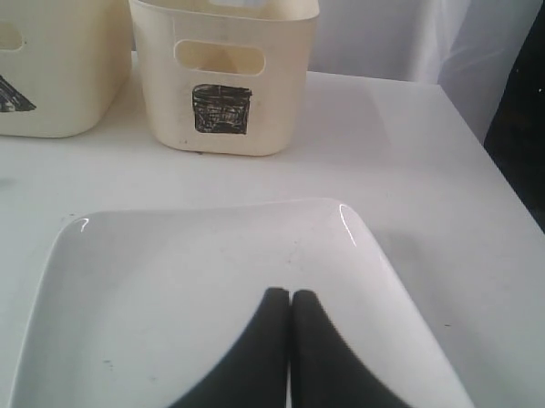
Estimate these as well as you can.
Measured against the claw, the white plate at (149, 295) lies left.
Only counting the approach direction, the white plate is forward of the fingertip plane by 7.3 inches.
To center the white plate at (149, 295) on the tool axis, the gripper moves 4.0 inches to the left and 4.3 inches down.
